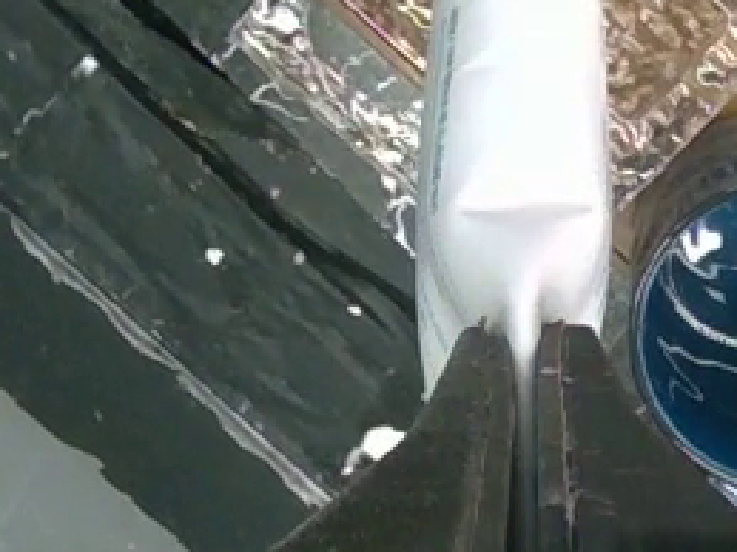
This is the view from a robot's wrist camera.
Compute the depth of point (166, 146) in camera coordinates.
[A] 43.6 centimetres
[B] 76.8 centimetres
[A] 43.6 centimetres
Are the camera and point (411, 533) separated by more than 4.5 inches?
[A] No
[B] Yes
[A] No
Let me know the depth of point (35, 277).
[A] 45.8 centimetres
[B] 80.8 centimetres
[A] 45.8 centimetres
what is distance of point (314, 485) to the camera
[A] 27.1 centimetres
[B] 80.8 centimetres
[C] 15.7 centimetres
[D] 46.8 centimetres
[D] 46.8 centimetres
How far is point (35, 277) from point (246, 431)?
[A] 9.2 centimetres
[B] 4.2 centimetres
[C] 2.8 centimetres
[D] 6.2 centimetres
[A] 9.2 centimetres
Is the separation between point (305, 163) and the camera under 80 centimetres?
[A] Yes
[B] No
[A] Yes
